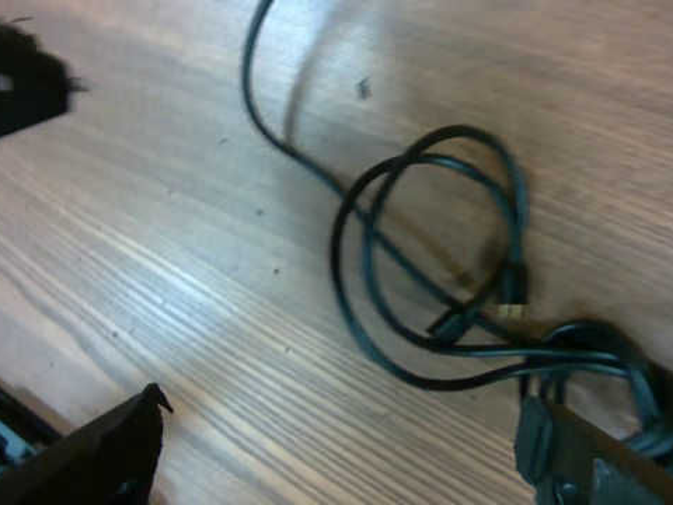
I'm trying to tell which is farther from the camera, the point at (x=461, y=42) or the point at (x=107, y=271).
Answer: I'd go with the point at (x=107, y=271).
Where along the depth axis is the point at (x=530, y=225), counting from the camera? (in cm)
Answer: Estimated at 22.7cm.
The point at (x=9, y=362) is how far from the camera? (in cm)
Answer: Roughly 43.7cm from the viewpoint.
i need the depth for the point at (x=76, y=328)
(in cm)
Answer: 38.6cm or so.
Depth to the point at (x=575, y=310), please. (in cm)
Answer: The camera is 22.5cm from the point at (x=575, y=310).
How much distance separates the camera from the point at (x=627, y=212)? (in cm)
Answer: Looks like 20.8cm.
